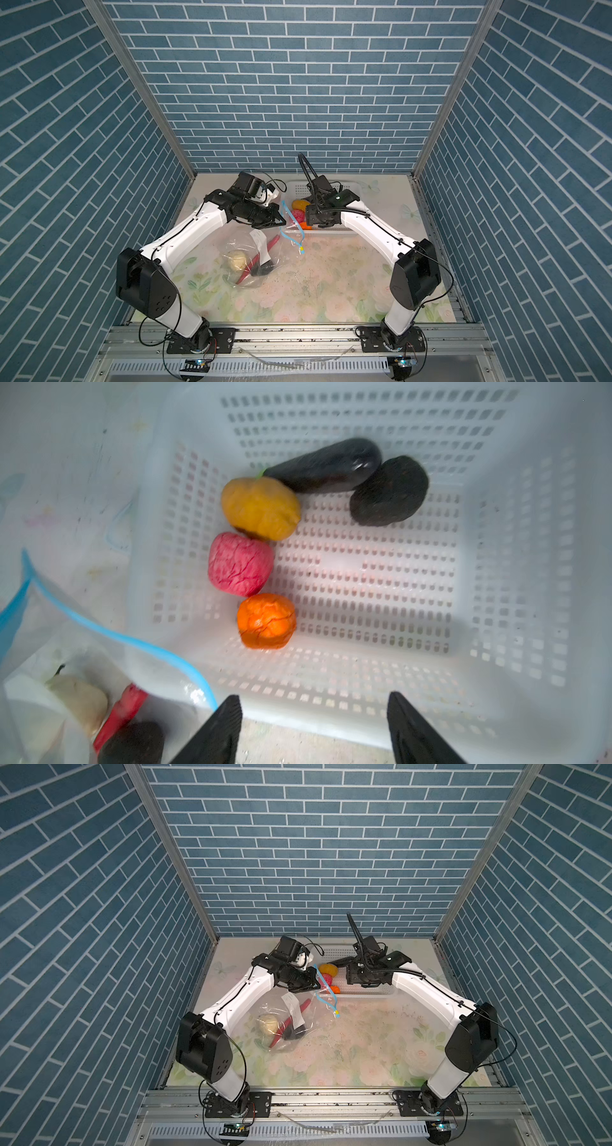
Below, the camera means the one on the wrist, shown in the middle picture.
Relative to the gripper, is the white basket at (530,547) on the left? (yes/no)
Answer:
No.
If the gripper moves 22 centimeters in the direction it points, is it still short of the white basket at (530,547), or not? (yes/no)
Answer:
No.
